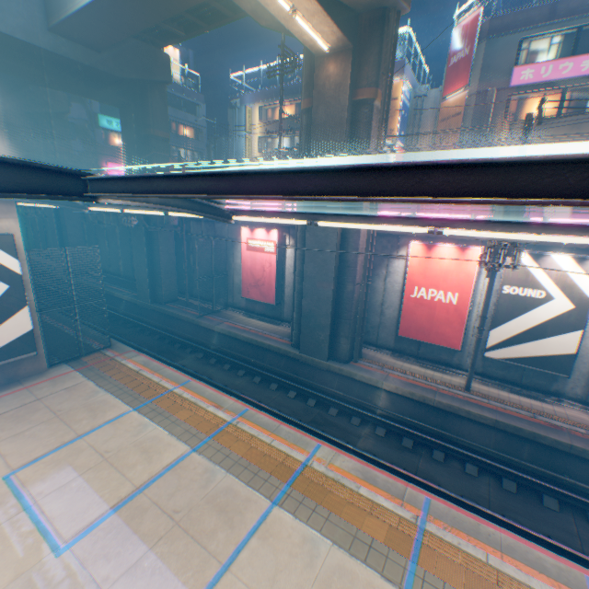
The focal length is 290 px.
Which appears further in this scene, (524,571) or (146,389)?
(146,389)

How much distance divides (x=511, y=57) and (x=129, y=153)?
80.7 ft

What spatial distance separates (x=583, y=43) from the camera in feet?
55.6

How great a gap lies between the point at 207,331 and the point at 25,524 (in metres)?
12.0

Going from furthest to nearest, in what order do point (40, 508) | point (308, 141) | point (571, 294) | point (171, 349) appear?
1. point (171, 349)
2. point (308, 141)
3. point (571, 294)
4. point (40, 508)

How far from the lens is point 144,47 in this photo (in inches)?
638

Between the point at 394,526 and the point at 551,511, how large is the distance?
18.2ft

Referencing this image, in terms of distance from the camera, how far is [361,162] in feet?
37.9

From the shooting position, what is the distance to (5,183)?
148 inches

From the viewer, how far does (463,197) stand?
195 cm

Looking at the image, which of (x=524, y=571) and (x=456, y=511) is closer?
(x=524, y=571)

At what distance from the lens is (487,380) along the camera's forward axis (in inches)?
498

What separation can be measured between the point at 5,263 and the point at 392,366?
599 inches

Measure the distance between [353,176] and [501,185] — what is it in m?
0.98

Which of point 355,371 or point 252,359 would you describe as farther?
point 252,359

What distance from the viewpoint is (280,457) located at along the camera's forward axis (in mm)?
8273

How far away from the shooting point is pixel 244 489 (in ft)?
23.9

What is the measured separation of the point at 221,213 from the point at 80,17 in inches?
499

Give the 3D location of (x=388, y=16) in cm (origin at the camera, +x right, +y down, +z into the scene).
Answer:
(335, -990, 1047)

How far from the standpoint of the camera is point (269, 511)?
22.2 ft

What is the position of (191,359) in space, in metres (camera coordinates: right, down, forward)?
(-5.56, 3.52, 15.97)

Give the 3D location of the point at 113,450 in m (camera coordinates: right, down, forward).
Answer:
(-5.06, 4.37, 8.24)

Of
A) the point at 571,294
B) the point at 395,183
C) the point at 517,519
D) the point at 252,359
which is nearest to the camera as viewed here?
the point at 395,183
